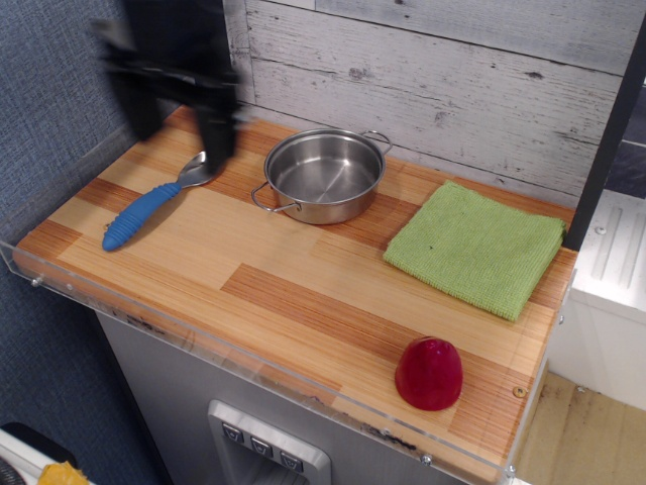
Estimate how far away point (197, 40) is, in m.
0.321
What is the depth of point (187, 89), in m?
0.332
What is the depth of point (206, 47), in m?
0.326
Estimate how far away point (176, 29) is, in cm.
30.5
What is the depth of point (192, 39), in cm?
31.7
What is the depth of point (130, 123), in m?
0.366
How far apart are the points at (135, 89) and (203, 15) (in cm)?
6.6
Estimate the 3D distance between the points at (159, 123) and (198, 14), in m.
0.090
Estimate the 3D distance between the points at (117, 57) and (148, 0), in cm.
6.4
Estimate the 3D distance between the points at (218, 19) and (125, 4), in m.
0.048
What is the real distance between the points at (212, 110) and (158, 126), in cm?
8.4
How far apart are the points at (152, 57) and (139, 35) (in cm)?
1.2
